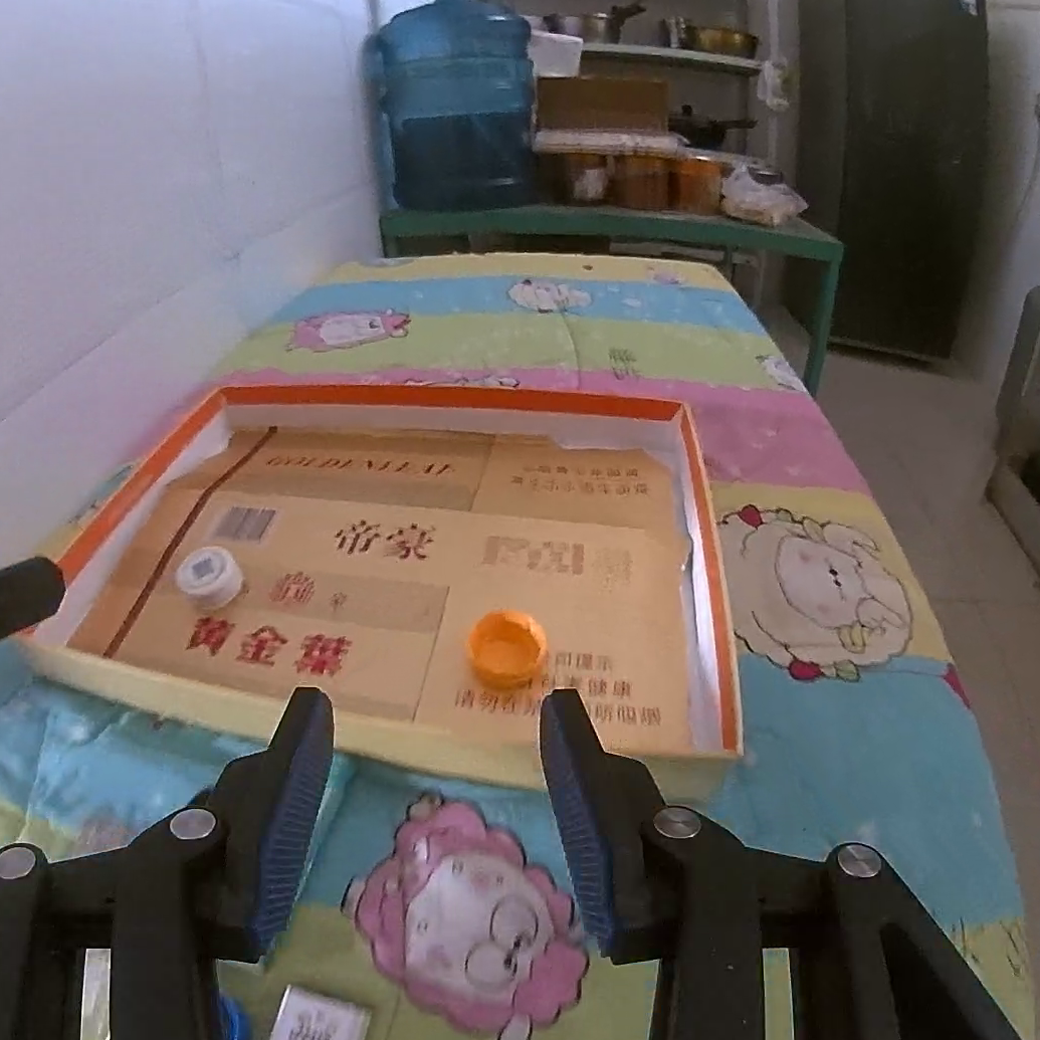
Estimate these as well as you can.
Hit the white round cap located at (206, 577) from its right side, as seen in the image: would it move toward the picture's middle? no
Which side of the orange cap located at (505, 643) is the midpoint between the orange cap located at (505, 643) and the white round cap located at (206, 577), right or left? left
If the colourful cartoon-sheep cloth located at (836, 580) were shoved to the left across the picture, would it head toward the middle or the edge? the middle
